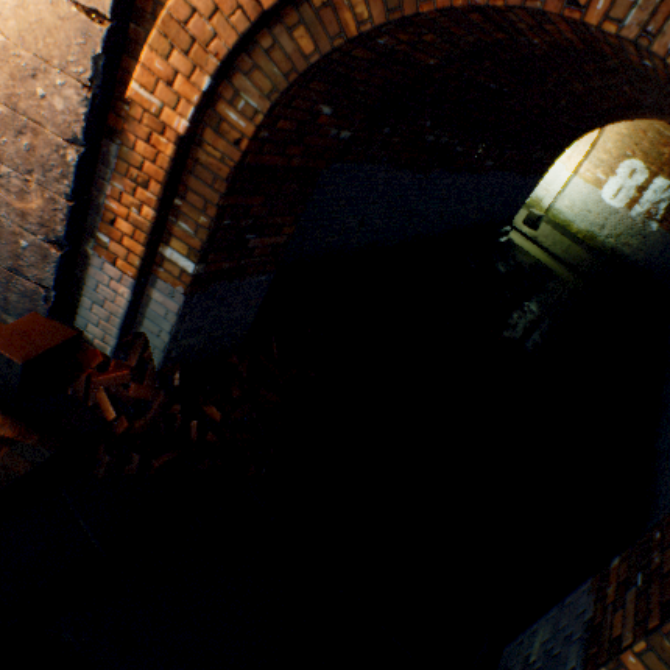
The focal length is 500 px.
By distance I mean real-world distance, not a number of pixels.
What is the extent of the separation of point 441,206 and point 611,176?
9904 mm

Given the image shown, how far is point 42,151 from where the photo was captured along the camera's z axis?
3253mm

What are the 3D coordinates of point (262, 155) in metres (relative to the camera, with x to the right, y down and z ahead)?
(-0.44, -1.15, 3.12)

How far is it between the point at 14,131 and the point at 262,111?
5.26 feet

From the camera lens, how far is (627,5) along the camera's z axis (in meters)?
1.76

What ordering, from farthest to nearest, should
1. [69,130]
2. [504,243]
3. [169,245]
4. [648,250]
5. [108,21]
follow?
1. [648,250]
2. [504,243]
3. [169,245]
4. [69,130]
5. [108,21]

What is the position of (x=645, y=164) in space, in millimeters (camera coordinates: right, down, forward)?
(9418, -5191, 13545)

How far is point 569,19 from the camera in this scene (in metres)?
1.93

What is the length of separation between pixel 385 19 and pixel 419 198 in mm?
4927

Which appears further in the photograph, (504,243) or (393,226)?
(504,243)

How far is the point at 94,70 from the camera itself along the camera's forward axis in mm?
2890

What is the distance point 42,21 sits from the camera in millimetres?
2831

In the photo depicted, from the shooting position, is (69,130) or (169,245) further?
(169,245)

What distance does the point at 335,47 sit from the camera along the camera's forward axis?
2490 mm

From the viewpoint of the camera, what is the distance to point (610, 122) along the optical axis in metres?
10.4

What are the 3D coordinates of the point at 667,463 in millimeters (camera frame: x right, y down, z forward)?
(3868, 1460, 5504)

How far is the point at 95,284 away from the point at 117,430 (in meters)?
1.11

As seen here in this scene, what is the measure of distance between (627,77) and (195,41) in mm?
6464

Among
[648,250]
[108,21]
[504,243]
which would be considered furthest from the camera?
[648,250]

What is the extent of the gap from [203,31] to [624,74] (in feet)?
20.3

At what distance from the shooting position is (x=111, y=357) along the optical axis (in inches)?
158

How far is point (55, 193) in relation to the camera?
3.39 metres
